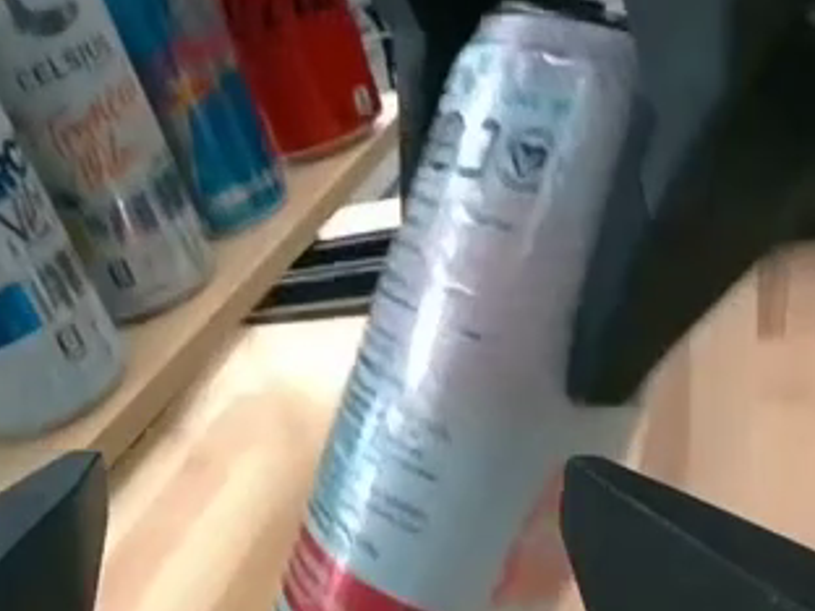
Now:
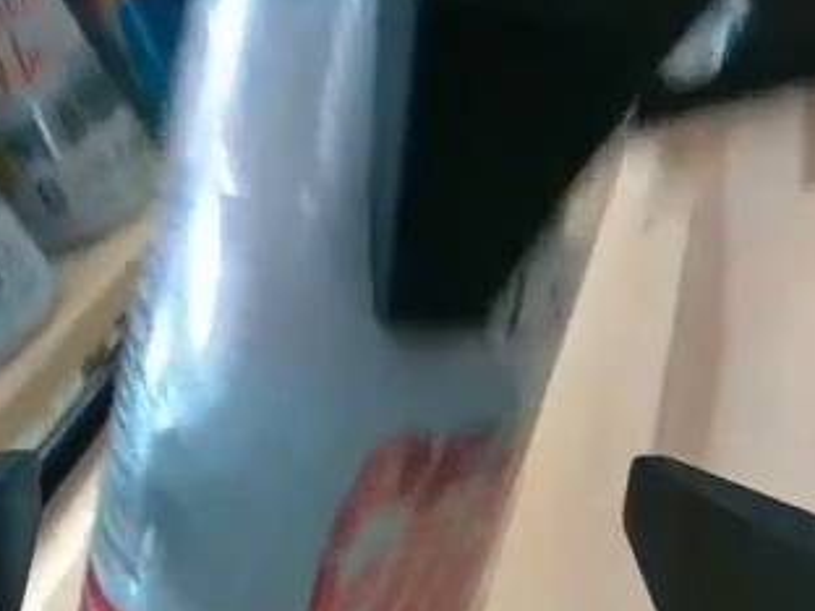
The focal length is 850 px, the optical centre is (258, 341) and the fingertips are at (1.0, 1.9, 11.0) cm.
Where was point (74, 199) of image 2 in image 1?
[141, 279]
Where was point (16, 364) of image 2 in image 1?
[89, 419]
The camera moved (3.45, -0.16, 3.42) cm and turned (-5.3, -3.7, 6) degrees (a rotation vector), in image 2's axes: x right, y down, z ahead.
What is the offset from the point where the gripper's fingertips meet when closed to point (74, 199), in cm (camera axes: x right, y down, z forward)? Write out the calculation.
Same point in image 1: (141, 279)
Lens distortion: small
With the camera's turn undone = (141, 279) rotated by (5.3, 3.7, -6) degrees = (186, 210)
Shift in x = 186 - 74 = 112 px
Pixels from centre = 186 - 258 = -72 px
Depth = (focal length * move right - pixels from centre * move ahead) / shift = (850 * 3.45 - (-72) * 3.42) / 112 = (2932.5 - (-246.24)) / 112 = 3178.74 / 112 = 28.4 cm
Right of the camera = (x - centre x) * depth / focal length = (74 - 258) * 28.4 / 850 = -6.1 cm
Down from the camera = (y - centre y) * depth / focal length = (199 - 341) * 28.4 / 850 = -4.7 cm
Offset = (right, down, depth) - fingertips = (-6.1, -4.7, 28.4) - (1.0, 1.9, 11.0) = (-7.1, -6.6, 17.4) cm
Between the fingers? no
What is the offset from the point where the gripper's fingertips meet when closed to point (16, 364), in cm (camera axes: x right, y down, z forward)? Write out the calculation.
Same point in image 1: (89, 419)
Lens distortion: small
With the camera's turn undone = (89, 419) rotated by (5.3, 3.7, -6) degrees = (151, 354)
Shift in x = 151 - 16 = 135 px
Pixels from centre = 151 - 258 = -107 px
Depth = (focal length * move right - pixels from centre * move ahead) / shift = (850 * 3.45 - (-107) * 3.42) / 135 = (2932.5 - (-365.94)) / 135 = 3298.44 / 135 = 24.4 cm
Right of the camera = (x - centre x) * depth / focal length = (16 - 258) * 24.4 / 850 = -6.9 cm
Down from the camera = (y - centre y) * depth / focal length = (364 - 341) * 24.4 / 850 = 0.7 cm
Offset = (right, down, depth) - fingertips = (-6.9, 0.7, 24.4) - (1.0, 1.9, 11.0) = (-7.9, -1.2, 13.4) cm
Between the fingers? no
